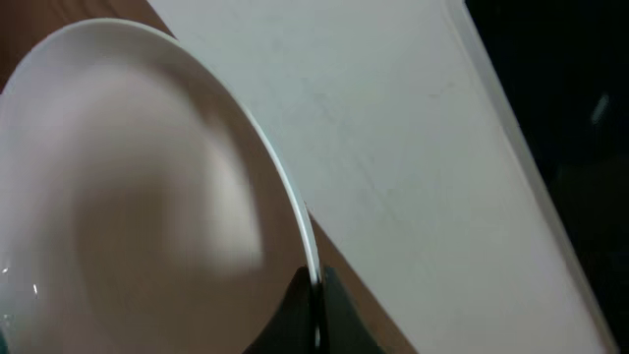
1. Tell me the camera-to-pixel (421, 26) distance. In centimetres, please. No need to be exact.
40
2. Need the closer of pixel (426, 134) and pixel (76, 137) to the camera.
pixel (76, 137)
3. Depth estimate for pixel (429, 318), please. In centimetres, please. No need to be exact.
70
